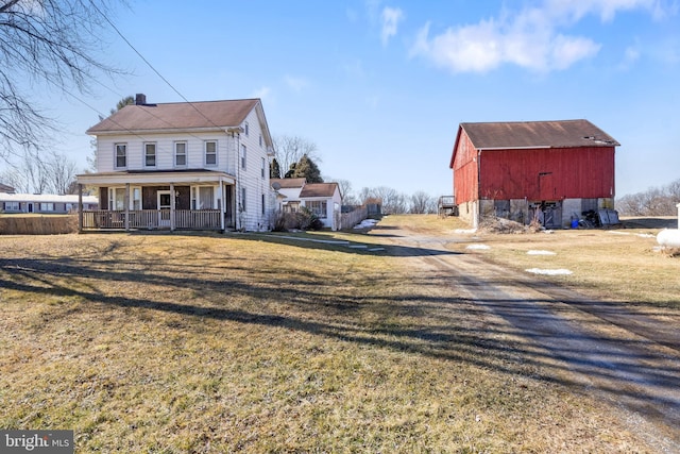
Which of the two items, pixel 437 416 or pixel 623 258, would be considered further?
pixel 623 258

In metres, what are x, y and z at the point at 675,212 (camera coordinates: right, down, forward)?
(42.23, -1.87, 46.91)

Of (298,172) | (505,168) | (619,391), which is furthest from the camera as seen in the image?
(298,172)

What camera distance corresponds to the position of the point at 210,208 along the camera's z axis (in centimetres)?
1975

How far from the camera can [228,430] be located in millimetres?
2822

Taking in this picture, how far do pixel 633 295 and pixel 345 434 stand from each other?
696 centimetres

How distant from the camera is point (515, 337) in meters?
4.84

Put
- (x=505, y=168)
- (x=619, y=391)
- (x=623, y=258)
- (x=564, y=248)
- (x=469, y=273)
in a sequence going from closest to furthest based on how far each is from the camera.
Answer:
(x=619, y=391)
(x=469, y=273)
(x=623, y=258)
(x=564, y=248)
(x=505, y=168)

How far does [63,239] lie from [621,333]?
15498 mm

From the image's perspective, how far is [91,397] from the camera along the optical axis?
3.27 metres

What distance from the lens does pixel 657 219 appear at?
3184 centimetres

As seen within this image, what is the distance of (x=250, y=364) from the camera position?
13.0ft

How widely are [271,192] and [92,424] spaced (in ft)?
85.5

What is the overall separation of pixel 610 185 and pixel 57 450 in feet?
118

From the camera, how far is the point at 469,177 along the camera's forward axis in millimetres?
33125

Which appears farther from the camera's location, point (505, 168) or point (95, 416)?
point (505, 168)

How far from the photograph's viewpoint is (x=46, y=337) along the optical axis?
451 centimetres

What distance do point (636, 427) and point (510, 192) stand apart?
29.6m

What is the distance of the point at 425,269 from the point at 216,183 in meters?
13.2

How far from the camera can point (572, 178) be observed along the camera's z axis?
29.5 m

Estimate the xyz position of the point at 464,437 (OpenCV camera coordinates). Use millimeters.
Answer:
(909, 1532, 2711)

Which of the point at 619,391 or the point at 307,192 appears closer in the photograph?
the point at 619,391

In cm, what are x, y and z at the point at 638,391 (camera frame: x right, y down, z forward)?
(273, 151, 341)
